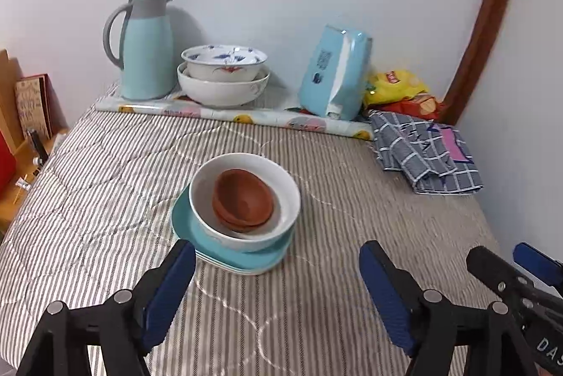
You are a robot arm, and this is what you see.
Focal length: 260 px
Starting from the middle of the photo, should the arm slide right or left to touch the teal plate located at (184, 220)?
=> Left
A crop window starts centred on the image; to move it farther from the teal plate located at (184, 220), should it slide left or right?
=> Right
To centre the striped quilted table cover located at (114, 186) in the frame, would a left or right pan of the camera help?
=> Left
